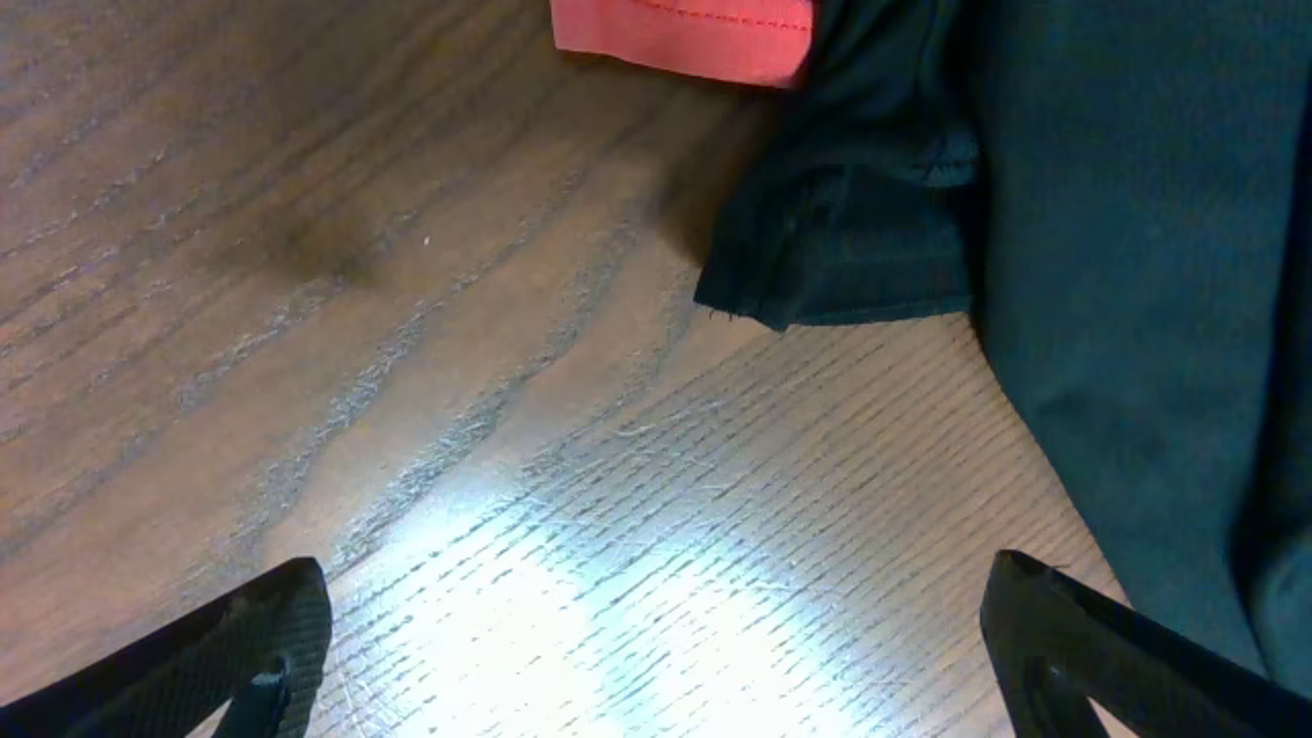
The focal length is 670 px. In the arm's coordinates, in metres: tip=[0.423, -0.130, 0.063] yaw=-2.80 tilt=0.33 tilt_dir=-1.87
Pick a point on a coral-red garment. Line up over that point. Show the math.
Coral-red garment: at (722, 39)
Where the gripper would land: (591, 454)
Error right in the image ~ 0.027 m
Error up in the image ~ 0.096 m
Image right, in the arm's axes = (cos(yaw), sin(yaw)) = (cos(-2.80), sin(-2.80)) = (-0.942, -0.335)
Image up, in the arm's axes = (-sin(yaw), cos(yaw)) = (0.335, -0.942)
Move = error right * image right + error up * image up = 0.027 * (-0.942, -0.335) + 0.096 * (0.335, -0.942) = (0.007, -0.099) m
New position = tip + move = (0.423, -0.130) + (0.007, -0.099) = (0.430, -0.229) m
Distance to move = sqrt(0.007**2 + (-0.099)**2) = 0.099 m
Lined up already (within 0.02 m)? 0.099 >= 0.02, so no
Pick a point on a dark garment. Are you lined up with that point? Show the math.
Dark garment: at (1140, 226)
Where the gripper would land: (591, 454)
Error right in the image ~ 0.129 m
Error up in the image ~ 0.057 m
Image right, in the arm's axes = (cos(yaw), sin(yaw)) = (cos(-2.80), sin(-2.80)) = (-0.942, -0.335)
Image up, in the arm's axes = (-sin(yaw), cos(yaw)) = (0.335, -0.942)
Move = error right * image right + error up * image up = 0.129 * (-0.942, -0.335) + 0.057 * (0.335, -0.942) = (-0.102, -0.097) m
New position = tip + move = (0.423, -0.130) + (-0.102, -0.097) = (0.321, -0.227) m
Distance to move = sqrt((-0.102)**2 + (-0.097)**2) = 0.141 m
Lined up (within 0.02 m)? 0.141 >= 0.02, so no
